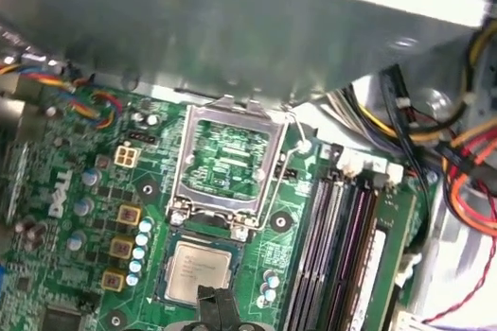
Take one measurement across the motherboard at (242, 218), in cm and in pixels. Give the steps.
Actual size ~ 22.5 cm
Edge pixels: (12, 237), (421, 205)
Size in the image = sqrt((421 - 12)**2 + (237 - 205)**2) = 410 px
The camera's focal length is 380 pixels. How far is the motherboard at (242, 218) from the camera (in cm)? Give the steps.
Distance from the camera = focal length * actual size / size in the image = 380 * 22.5 / 410 = 20.9 cm
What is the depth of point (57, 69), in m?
0.209
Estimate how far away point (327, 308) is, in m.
0.202
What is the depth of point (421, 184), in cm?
18.9
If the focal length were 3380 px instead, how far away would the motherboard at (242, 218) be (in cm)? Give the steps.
Distance from the camera = focal length * actual size / size in the image = 3380 * 22.5 / 410 = 185.5 cm
